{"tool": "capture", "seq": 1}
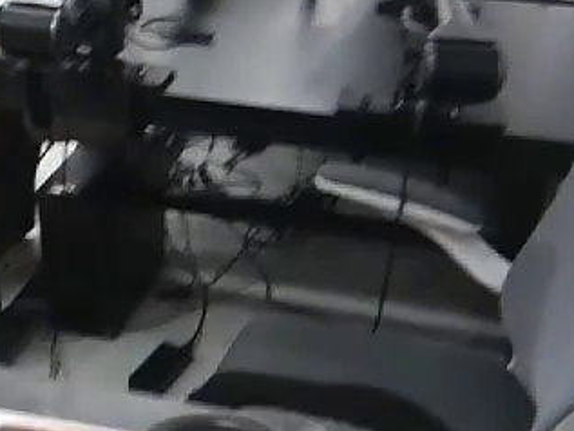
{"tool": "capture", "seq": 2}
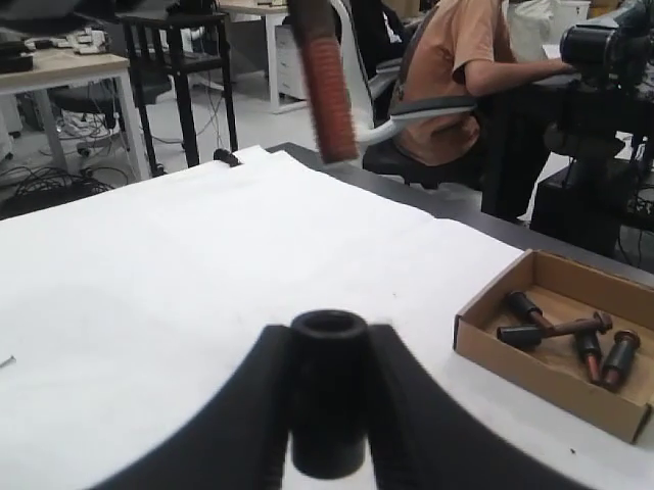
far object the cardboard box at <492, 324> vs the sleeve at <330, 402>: the cardboard box
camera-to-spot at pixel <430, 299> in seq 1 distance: 2.21 m
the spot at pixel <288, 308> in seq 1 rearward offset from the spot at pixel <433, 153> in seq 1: 0.77 m
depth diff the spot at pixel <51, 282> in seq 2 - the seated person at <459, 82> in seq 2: -0.94 m
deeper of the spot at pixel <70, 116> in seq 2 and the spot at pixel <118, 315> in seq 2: the spot at pixel <70, 116> in seq 2
